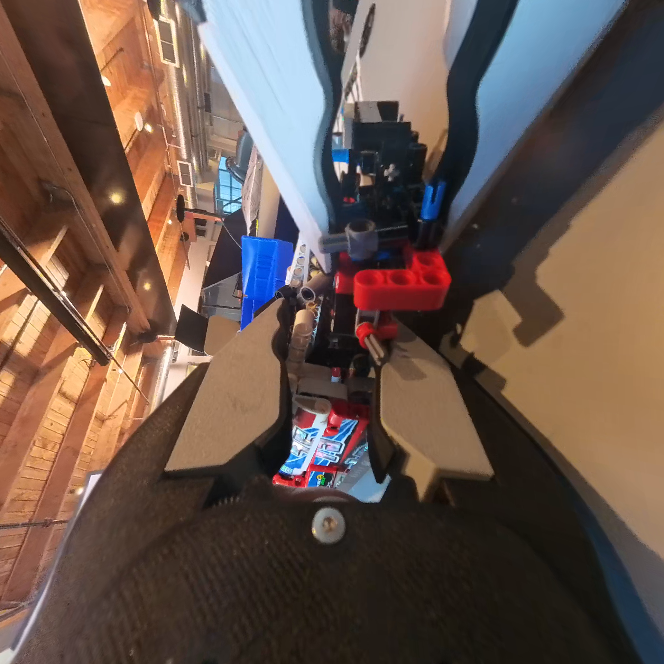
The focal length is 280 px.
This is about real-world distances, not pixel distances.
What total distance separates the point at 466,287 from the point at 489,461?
0.210 feet

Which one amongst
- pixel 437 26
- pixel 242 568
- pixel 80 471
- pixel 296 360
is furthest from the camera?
pixel 80 471

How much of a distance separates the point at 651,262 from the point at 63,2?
4421mm

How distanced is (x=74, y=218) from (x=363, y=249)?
5.721 m

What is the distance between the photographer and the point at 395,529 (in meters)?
0.049

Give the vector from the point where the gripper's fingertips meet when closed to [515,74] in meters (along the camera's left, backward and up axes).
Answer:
(-0.035, 0.099, 0.034)

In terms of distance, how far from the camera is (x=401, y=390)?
83mm

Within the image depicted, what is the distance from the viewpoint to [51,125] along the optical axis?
311.5cm

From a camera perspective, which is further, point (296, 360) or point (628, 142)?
point (296, 360)

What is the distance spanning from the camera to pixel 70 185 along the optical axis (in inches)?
144.78

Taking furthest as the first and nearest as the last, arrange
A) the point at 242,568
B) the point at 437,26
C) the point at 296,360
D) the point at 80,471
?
the point at 80,471
the point at 437,26
the point at 296,360
the point at 242,568

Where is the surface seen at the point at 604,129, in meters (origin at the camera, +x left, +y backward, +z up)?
(-0.065, -0.067, 0.048)

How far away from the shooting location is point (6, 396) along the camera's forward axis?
3.313 metres

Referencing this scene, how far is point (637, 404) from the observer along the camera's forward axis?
5.7 cm

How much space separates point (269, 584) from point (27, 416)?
526.1 cm

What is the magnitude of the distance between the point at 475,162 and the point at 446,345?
6.7 centimetres

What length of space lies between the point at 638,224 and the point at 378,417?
0.234ft

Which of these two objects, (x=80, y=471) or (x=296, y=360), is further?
(x=80, y=471)

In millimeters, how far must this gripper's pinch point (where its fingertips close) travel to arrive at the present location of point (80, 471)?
6755

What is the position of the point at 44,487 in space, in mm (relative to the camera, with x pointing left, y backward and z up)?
(4208, -4082, -2283)

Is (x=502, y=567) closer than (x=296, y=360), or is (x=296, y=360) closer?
(x=502, y=567)

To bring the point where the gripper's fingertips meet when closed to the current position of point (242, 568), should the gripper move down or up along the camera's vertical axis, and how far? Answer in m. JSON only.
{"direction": "down", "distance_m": 0.053}

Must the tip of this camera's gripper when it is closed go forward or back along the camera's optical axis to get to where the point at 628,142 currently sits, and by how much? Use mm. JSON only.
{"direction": "back", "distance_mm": 90}

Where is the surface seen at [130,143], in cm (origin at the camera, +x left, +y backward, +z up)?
(349.7, -482.7, 326.3)

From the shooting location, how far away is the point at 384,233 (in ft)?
0.255

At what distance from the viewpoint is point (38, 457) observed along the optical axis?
3940mm

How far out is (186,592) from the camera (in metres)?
0.042
